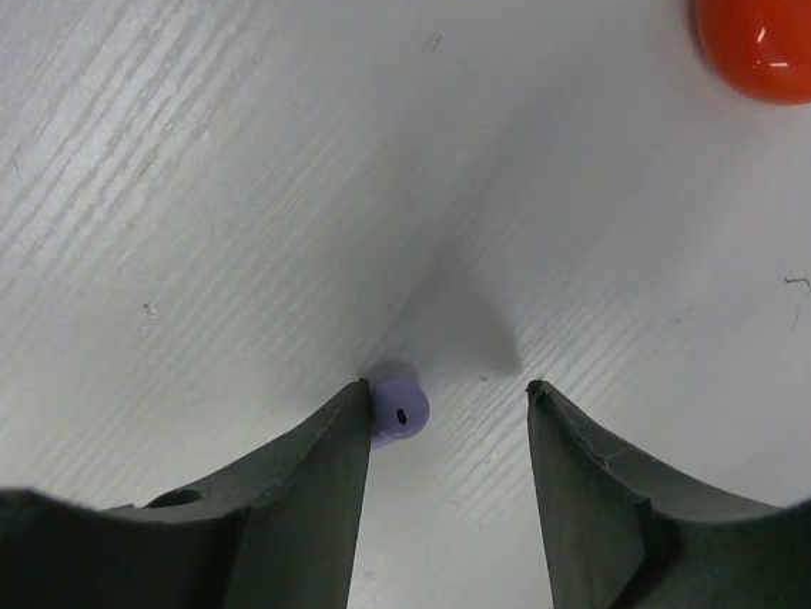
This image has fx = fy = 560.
**Looking at a see-through print of this image from behind, is the red disc to the right or left of the lilac earbud at <401, 405>?**
left

**To push the lilac earbud at <401, 405> closer to the red disc, which way in the camera image should the gripper shove it, right or left?**
right

